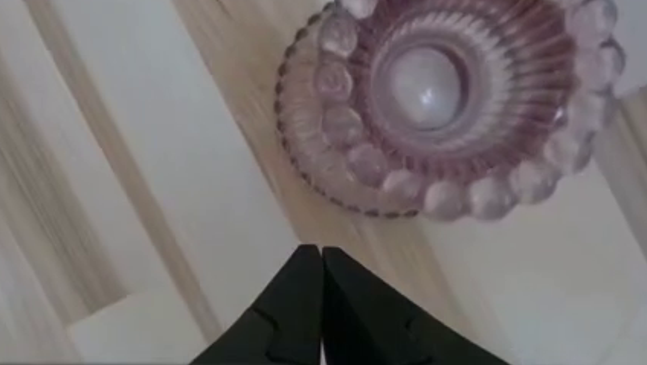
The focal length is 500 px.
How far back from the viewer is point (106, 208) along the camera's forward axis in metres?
0.16

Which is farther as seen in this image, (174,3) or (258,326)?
(174,3)

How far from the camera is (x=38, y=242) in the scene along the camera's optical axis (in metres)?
0.16

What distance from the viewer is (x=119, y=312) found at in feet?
0.53

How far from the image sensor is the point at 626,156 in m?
0.15

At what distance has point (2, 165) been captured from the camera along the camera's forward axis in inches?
6.22

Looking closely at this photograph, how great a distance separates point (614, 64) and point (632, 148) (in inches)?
3.98

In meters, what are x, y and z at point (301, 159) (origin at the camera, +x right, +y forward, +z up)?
(-0.007, 0.154, 0.007)

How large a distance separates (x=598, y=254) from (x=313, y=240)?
0.09m

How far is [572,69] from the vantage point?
0.07m

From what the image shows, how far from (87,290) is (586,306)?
0.526ft

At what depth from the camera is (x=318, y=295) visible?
8.0 cm

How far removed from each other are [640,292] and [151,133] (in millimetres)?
158

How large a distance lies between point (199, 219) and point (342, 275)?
8.4 cm

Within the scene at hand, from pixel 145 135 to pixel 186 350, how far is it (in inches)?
2.89

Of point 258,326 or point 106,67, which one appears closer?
point 258,326

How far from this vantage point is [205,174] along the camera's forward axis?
15.7cm

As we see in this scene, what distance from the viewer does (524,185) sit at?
7.0cm

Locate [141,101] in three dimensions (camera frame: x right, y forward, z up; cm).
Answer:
(-5.9, 15.5, 2.6)

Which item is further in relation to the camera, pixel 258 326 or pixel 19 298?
pixel 19 298

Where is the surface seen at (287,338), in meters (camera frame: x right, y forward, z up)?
(-0.005, 0.065, -0.020)
